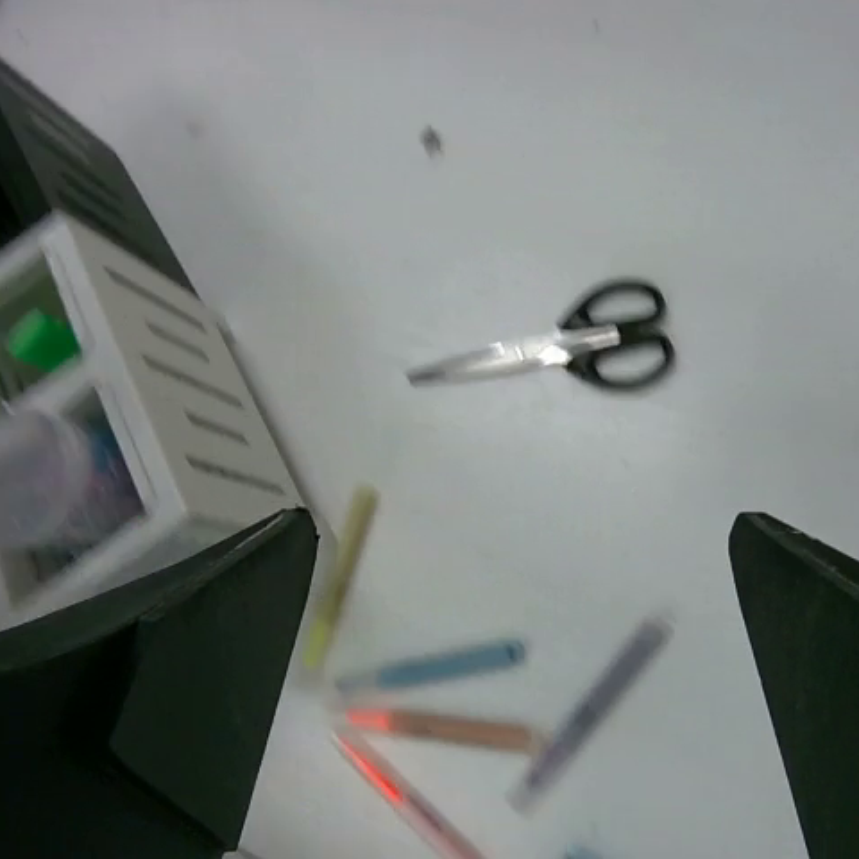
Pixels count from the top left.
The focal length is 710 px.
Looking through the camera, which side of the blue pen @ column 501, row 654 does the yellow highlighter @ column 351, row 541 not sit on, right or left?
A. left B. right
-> B
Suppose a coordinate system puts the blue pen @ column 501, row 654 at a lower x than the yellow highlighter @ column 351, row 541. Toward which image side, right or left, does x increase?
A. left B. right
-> A
